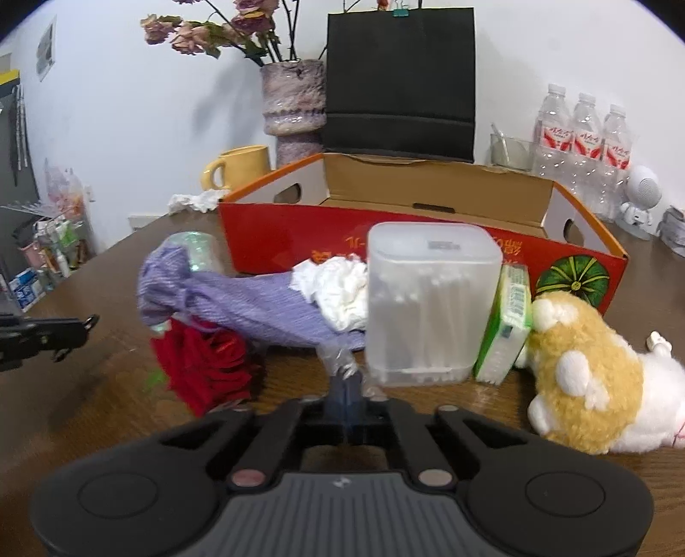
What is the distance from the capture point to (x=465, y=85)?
0.369 metres

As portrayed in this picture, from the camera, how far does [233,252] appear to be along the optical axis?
277 mm

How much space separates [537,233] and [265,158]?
0.468 metres

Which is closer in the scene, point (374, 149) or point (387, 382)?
point (387, 382)

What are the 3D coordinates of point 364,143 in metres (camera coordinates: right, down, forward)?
(0.037, -0.283, 0.495)

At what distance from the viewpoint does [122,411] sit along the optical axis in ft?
0.540

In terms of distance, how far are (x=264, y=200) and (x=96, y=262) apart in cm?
28.8

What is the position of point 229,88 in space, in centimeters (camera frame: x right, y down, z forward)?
(-28.8, -55.6, 62.5)

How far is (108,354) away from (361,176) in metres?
0.378

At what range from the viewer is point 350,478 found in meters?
0.056

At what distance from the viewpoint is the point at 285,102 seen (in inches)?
19.11

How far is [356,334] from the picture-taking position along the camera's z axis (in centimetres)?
18.7

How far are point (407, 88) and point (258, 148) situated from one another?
0.305 meters

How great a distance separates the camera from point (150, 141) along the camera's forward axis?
2.662 feet

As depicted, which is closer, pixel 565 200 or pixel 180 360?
pixel 180 360

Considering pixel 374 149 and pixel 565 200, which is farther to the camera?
pixel 374 149

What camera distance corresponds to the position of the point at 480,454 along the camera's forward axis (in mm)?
62
